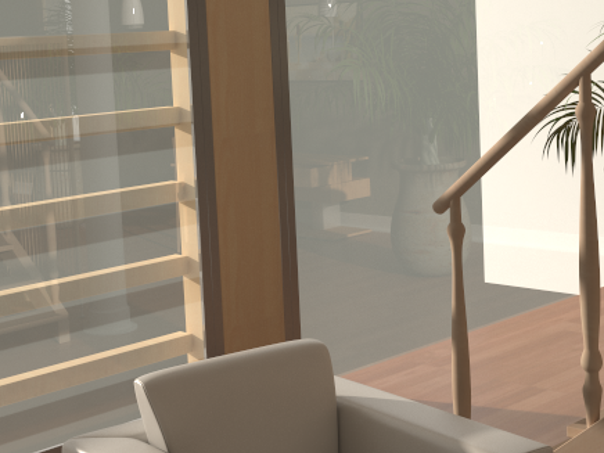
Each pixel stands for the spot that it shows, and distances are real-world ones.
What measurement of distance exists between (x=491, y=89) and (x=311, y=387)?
341cm

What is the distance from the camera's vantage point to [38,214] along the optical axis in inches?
175

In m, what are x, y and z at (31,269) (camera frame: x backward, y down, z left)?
(-4.46, 0.16, 0.98)

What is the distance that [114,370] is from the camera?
4.77 meters

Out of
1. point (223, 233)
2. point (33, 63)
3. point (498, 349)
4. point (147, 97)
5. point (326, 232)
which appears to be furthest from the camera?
point (498, 349)

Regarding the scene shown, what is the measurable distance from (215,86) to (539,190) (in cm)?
248

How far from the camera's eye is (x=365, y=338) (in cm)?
585

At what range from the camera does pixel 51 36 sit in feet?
14.5

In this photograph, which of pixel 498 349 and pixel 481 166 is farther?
pixel 498 349

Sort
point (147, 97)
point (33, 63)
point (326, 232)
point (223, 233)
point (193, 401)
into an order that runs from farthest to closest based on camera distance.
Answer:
point (326, 232)
point (223, 233)
point (147, 97)
point (33, 63)
point (193, 401)

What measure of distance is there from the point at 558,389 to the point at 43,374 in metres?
2.23

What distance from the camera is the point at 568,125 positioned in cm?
659

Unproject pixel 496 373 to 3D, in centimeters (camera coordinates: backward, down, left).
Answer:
(-566, 66, -88)

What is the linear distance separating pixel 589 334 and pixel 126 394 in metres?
2.20

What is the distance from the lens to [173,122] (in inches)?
192

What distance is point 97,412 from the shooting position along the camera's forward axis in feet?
15.5

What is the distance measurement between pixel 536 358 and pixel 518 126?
9.31ft

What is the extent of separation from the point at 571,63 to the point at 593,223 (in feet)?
13.2

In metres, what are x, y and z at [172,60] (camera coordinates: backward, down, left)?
(-4.85, -0.66, 0.52)

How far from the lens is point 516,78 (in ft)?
21.6

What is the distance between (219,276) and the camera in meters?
5.13

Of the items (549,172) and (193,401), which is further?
(549,172)
